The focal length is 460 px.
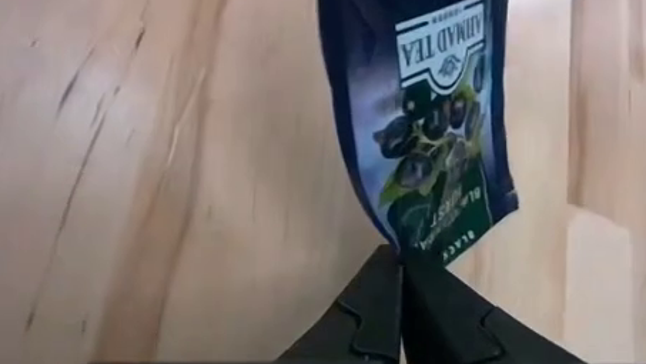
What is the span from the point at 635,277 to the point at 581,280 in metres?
0.037

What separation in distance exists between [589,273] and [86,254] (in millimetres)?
149

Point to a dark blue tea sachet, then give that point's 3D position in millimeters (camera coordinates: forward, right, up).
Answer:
[425,100], at (95, 22, 17)

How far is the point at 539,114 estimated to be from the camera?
14.7 centimetres

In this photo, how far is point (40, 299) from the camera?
76mm

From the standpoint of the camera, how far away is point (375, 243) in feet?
0.356

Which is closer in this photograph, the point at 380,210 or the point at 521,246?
the point at 380,210

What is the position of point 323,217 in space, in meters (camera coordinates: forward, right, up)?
(0.102, 0.000, -0.008)

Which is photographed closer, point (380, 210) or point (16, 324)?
point (16, 324)

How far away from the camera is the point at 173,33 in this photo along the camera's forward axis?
92 millimetres

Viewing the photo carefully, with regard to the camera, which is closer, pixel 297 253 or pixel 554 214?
pixel 297 253

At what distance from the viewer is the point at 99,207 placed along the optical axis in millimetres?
81

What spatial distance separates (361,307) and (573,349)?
106 millimetres

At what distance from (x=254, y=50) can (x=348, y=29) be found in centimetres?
2.6

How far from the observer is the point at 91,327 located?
0.079 m

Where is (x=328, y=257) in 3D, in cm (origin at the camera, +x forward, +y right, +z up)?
(10.2, 0.1, -1.7)

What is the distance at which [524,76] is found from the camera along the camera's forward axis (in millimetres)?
145

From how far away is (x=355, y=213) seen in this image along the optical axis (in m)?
0.107
